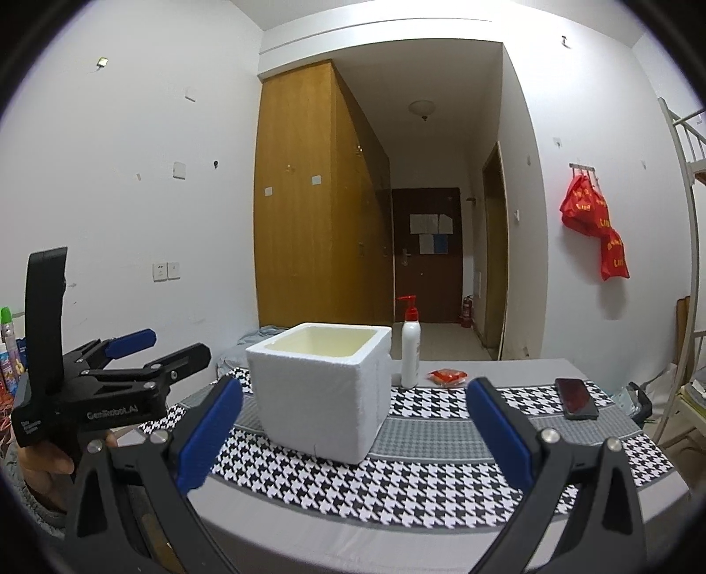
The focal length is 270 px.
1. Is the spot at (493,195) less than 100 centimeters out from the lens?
no
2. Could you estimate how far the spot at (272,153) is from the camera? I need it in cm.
163.6 centimeters
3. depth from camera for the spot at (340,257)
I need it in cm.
177.8 centimeters
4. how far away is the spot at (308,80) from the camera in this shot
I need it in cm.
146.6 centimeters
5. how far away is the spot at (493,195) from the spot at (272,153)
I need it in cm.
220.3 centimeters
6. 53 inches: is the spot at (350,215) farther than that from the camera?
yes
